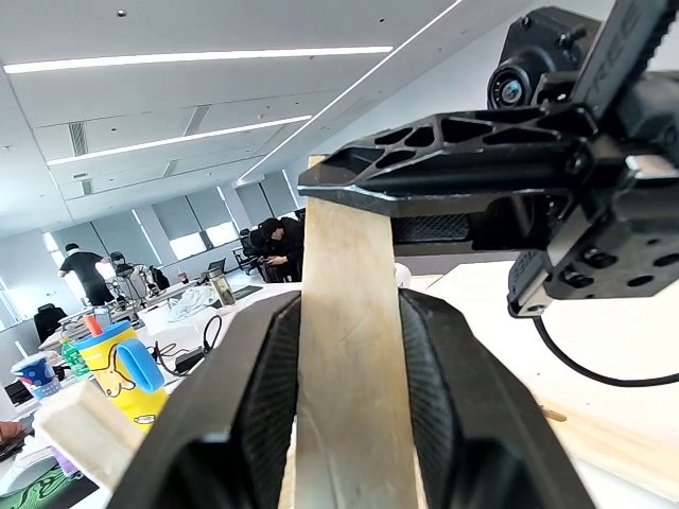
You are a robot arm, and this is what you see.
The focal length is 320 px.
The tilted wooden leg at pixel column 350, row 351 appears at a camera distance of 8.5cm.
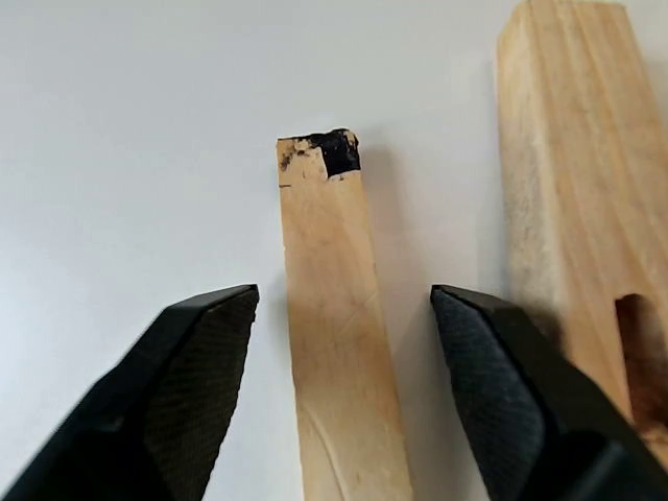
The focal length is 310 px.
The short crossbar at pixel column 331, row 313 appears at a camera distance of 8.7cm.
